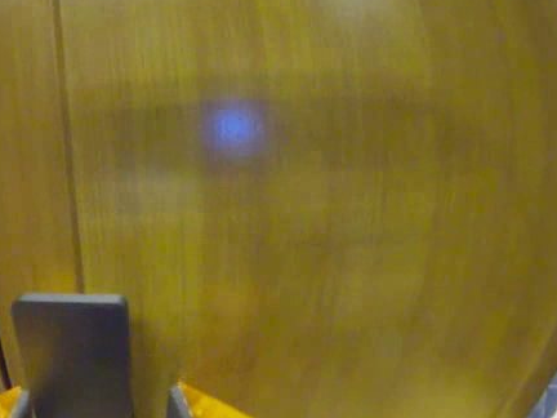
Relative to the camera, the surface at x=343, y=324 sits at a depth of 13.5 centimetres.
The straight-line distance between the surface at x=172, y=87 and the surface at x=428, y=231 is 9.4 centimetres.
Compared with the surface at x=39, y=338, the surface at x=241, y=365 is farther from the lens by 3.2 centimetres.
The surface at x=241, y=365 and the surface at x=343, y=324 are 3.8 centimetres apart.
The Euclidean distance from the surface at x=177, y=69 to the surface at x=39, y=338 measures 9.7 centimetres.
Seen from the camera, the surface at x=428, y=231 lies at a depth of 13.2 centimetres.
The surface at x=177, y=69 has a depth from the camera of 10.2 centimetres.
